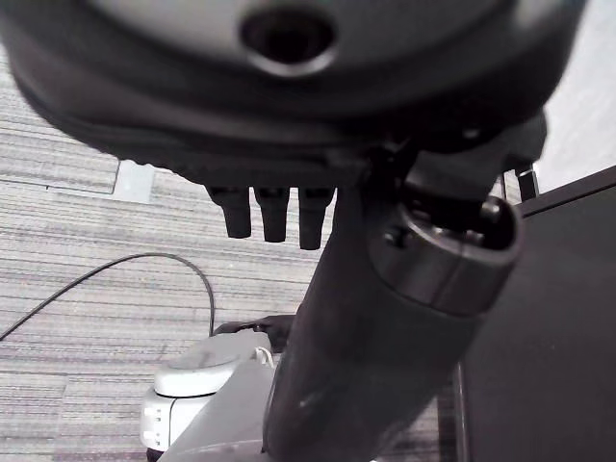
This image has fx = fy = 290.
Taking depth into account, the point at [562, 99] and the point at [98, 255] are 1211mm apart.
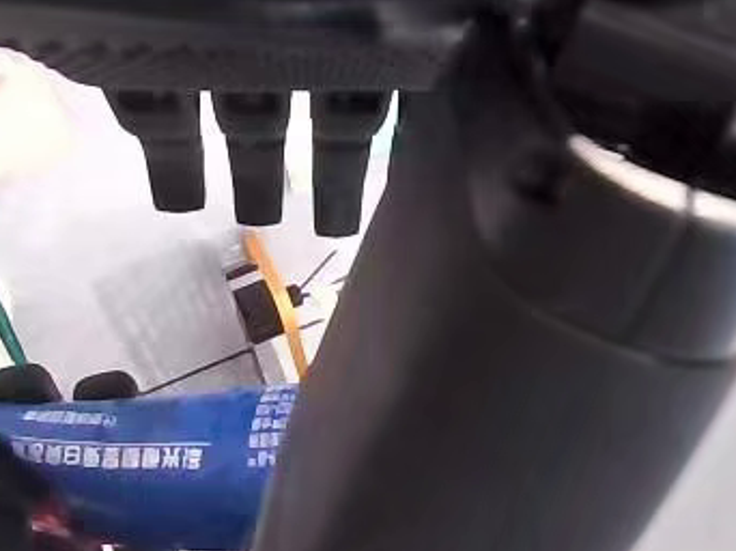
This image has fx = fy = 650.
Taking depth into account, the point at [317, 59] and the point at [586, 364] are 40mm apart.
